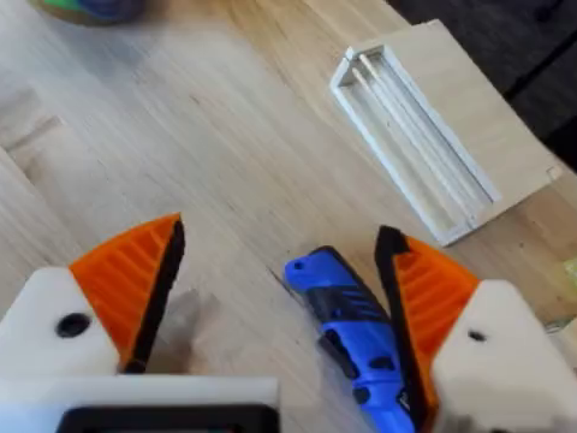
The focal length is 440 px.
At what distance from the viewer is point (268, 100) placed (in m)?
0.40

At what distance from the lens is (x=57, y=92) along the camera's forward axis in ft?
1.14

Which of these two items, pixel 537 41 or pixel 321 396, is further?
pixel 537 41

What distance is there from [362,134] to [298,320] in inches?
7.27

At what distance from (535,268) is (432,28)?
23.8 cm

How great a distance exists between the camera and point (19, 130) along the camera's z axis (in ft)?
1.07

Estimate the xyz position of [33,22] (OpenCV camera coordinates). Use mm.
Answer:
(-219, -166, 365)

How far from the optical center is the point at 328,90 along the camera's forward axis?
0.42 meters

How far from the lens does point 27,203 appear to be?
309 mm

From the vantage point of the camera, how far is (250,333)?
0.32 metres

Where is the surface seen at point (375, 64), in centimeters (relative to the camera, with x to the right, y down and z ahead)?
(7.7, -13.5, 39.1)

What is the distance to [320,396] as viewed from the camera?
0.31 meters

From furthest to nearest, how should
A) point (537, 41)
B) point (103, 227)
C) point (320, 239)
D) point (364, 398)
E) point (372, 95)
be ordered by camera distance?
point (537, 41), point (372, 95), point (320, 239), point (103, 227), point (364, 398)

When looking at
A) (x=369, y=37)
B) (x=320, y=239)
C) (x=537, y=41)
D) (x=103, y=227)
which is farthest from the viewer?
(x=537, y=41)

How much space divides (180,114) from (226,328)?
182 millimetres

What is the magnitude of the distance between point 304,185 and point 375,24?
22.2 cm

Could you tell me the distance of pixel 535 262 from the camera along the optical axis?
0.40 meters

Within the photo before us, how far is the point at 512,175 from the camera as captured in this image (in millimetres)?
366

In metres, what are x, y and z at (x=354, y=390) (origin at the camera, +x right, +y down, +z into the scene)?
(0.043, 0.116, 0.297)

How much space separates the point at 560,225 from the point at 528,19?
2.05 m

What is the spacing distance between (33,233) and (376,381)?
254 millimetres

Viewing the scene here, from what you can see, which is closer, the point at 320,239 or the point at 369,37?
the point at 320,239

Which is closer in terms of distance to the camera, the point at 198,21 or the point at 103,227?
the point at 103,227
